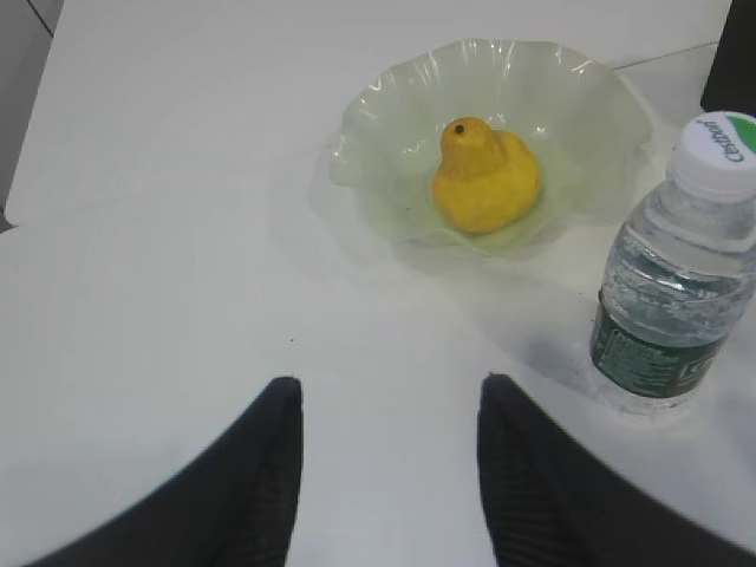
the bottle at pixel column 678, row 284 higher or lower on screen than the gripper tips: higher
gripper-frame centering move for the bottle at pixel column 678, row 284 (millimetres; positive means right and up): 122, -22
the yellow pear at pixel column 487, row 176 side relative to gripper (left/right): right
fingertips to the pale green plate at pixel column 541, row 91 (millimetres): 405
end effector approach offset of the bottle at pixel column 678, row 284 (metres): 0.12
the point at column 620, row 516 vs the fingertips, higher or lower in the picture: lower
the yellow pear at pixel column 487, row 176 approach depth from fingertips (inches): 11
